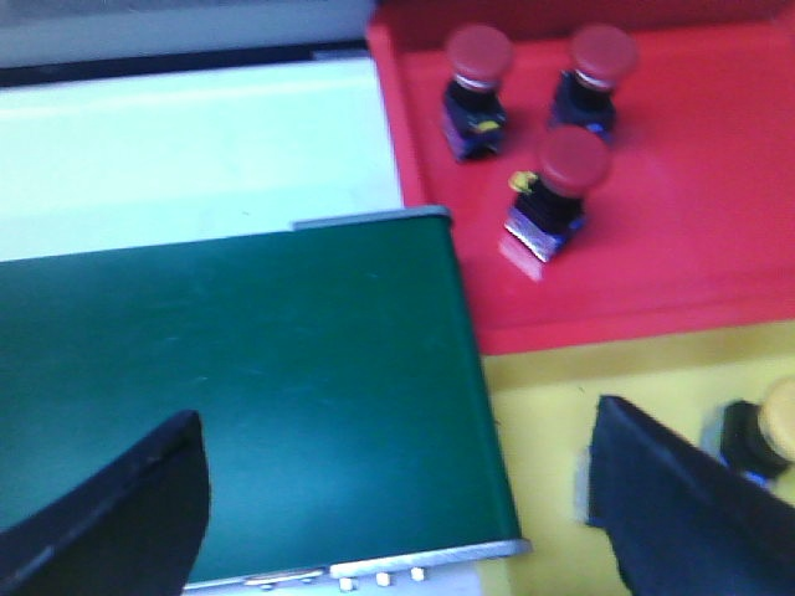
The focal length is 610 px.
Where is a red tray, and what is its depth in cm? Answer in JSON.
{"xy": [686, 242], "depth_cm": 37.9}
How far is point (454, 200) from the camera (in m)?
0.39
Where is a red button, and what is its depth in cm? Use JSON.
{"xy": [575, 158], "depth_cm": 31.1}
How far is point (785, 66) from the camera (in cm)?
44.6
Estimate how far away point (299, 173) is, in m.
0.40
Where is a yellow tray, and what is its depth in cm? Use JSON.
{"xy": [683, 375], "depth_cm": 34.3}
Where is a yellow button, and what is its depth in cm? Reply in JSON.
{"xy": [776, 412], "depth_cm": 26.2}
